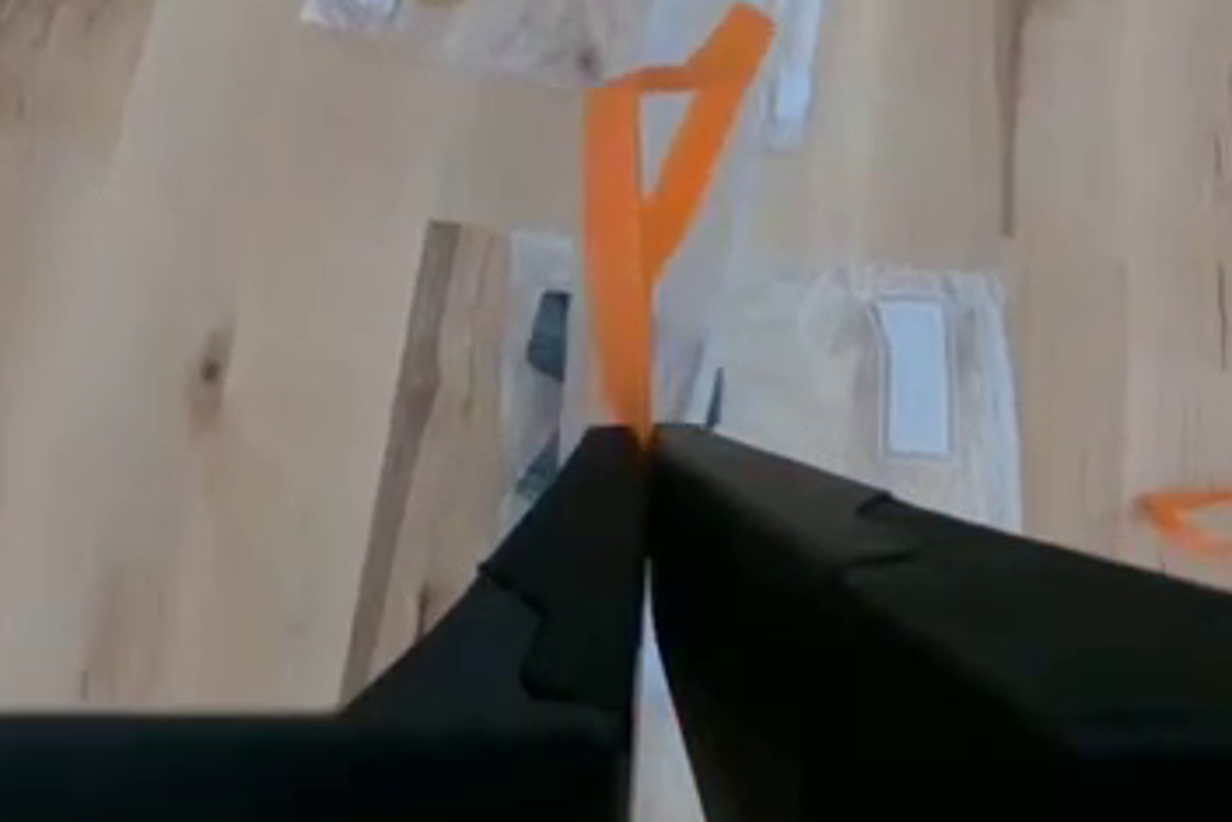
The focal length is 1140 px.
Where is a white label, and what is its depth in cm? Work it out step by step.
Position in the image: (911, 320)
Opposite edges: (911, 297), (920, 454)
Size in pixels = sqrt((920 - 911)**2 + (454 - 297)**2) = 157 px
Actual size ~ 4.7 cm
Depth = focal length * actual size / size in pixels = 1140 * 4.7 / 157 = 34.1 cm
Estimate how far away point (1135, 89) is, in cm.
37.1
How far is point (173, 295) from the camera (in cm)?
31.1
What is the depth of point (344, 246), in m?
0.32
